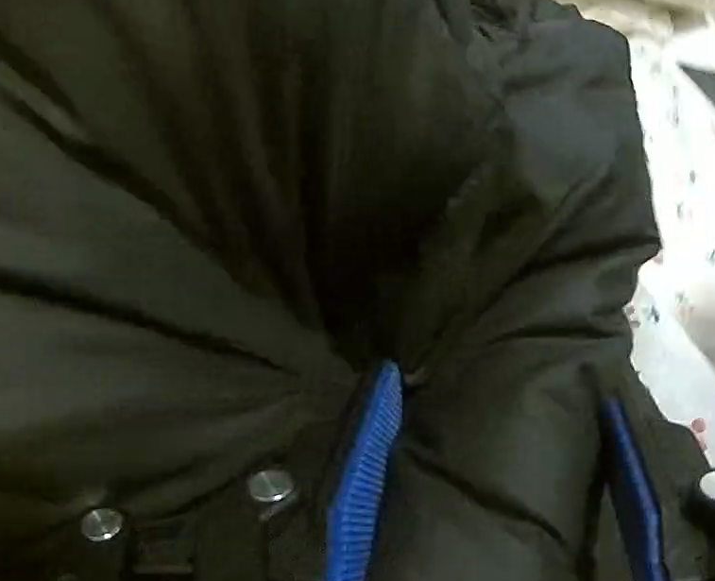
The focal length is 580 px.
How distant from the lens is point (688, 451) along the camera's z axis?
0.266 feet

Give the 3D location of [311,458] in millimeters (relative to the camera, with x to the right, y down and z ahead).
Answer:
(-8, 27, 91)

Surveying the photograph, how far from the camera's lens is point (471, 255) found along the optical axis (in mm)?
132

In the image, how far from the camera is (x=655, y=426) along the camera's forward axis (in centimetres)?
8.9

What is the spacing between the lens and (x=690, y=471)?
3.02 inches

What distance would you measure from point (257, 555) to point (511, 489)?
51mm

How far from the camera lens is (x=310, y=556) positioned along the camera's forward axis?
2.77 inches

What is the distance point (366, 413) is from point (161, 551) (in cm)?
4.4

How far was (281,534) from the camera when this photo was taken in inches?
2.94

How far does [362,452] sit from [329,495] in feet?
0.040

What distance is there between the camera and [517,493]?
99mm

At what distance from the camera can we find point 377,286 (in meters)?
0.145

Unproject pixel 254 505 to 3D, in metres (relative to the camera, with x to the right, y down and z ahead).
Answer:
(-0.015, 0.030, 0.077)

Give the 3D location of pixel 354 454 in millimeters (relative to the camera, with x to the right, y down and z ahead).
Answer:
(-1, 26, 89)

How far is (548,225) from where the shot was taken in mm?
124
